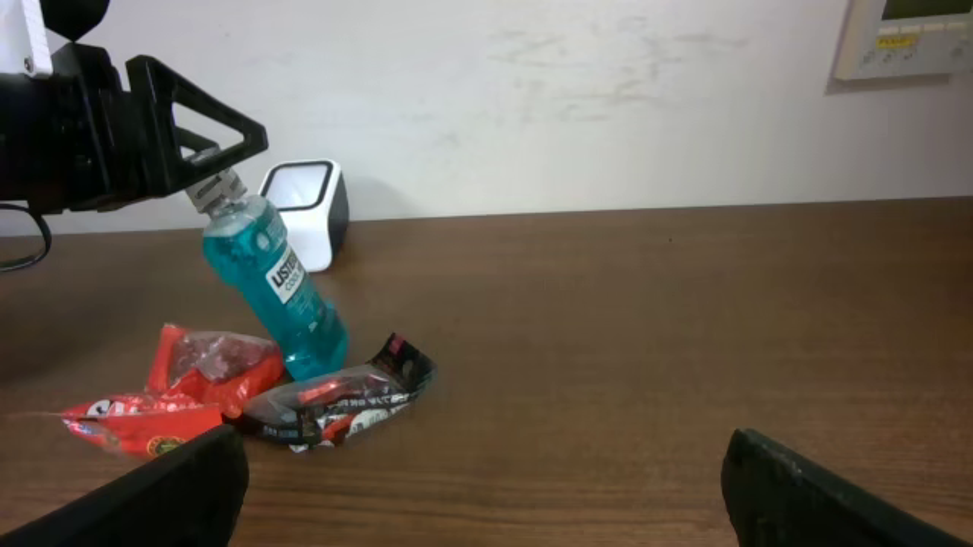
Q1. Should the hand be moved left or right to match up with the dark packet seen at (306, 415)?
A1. left

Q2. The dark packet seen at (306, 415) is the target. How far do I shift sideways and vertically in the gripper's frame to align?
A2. 0.111 m left / 0.139 m down

